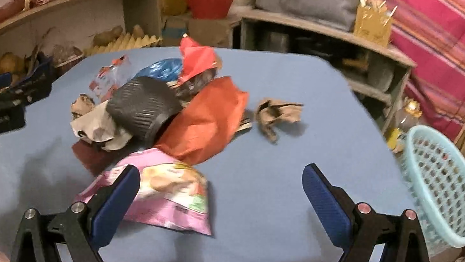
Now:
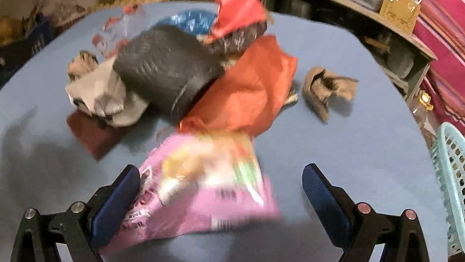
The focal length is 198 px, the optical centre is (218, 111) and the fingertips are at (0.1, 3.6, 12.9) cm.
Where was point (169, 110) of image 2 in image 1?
[144, 139]
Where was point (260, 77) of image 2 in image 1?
[211, 111]
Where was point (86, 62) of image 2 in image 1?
[85, 103]
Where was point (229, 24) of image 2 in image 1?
[191, 71]
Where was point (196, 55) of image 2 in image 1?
[161, 98]
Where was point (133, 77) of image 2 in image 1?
[119, 116]
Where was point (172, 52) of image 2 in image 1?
[144, 97]
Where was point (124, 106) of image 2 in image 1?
[114, 137]
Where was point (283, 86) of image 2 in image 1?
[237, 116]
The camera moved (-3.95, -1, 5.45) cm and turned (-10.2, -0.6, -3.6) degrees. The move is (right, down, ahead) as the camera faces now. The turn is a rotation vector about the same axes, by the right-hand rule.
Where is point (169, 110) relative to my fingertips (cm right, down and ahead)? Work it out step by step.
Same point in image 1: (144, 139)
Lens distortion: too large to triangulate
Depth by eye ≈ 14.0 cm
Right of the camera = (x - centre x) * depth / focal length = (169 - 218) * 14.0 / 198 = -3.5 cm
Down from the camera = (y - centre y) * depth / focal length = (110 - 111) * 14.0 / 198 = -0.1 cm
From the fingertips = (right, down, depth) - fingertips = (-3.5, -0.1, 14.0) - (0.1, 3.6, 12.9) = (-3.6, -3.7, 1.1) cm
Between the fingers? no
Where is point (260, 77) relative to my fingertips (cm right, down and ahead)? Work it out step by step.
Same point in image 1: (211, 111)
Lens distortion: small
With the camera's turn undone = (211, 111) rotated by (10.2, 0.6, 3.6) degrees = (214, 75)
Shift in x = 214 - 260 = -46 px
Pixels from centre = 214 - 218 = -4 px
Depth = (focal length * move right - pixels from centre * move ahead) / shift = (198 * (-3.95) - (-4) * 5.45) / (-46) = (-782.1 - (-21.8)) / (-46) = -760.3 / (-46) = 16.5 cm
Right of the camera = (x - centre x) * depth / focal length = (260 - 218) * 16.5 / 198 = 3.5 cm
Down from the camera = (y - centre y) * depth / focal length = (77 - 111) * 16.5 / 198 = -2.8 cm
From the fingertips = (right, down, depth) - fingertips = (3.5, -2.8, 16.5) - (0.1, 3.6, 12.9) = (3.4, -6.4, 3.6) cm
Between the fingers? no
